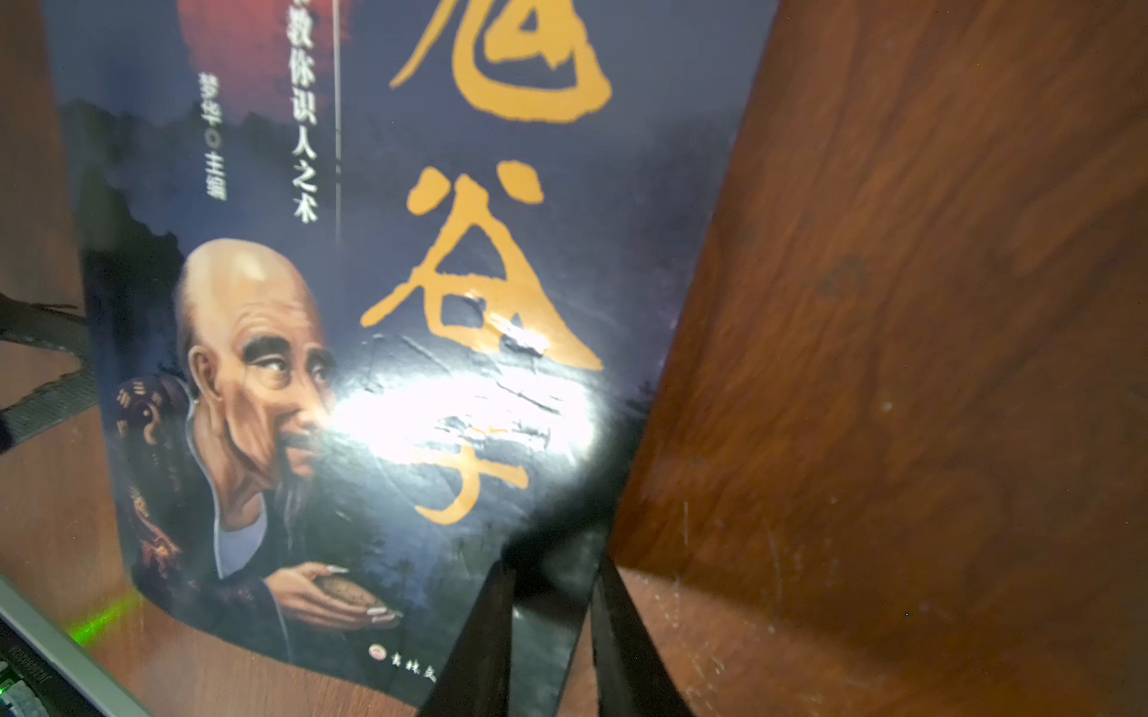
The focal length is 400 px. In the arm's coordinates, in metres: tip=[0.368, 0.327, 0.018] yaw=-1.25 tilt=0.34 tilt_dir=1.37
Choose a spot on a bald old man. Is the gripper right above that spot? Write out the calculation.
Bald old man: at (217, 437)
Where the gripper would land: (566, 579)
Error right in the picture ≈ -0.099 m
Error up in the picture ≈ 0.023 m
Picture right, in the arm's axes = (cos(yaw), sin(yaw)) = (cos(-1.25), sin(-1.25)) = (0.315, -0.949)
Picture up, in the arm's axes = (-sin(yaw), cos(yaw)) = (0.949, 0.315)
Move = error right × picture right + error up × picture up = -0.099 × (0.315, -0.949) + 0.023 × (0.949, 0.315) = (-0.009, 0.101) m
New position = tip + move = (0.368, 0.327) + (-0.009, 0.101) = (0.359, 0.428) m
Length of the move = √((-0.009)² + 0.101²) = 0.101 m
Lined up (within 0.02 m)? 0.101 ≥ 0.02, so no
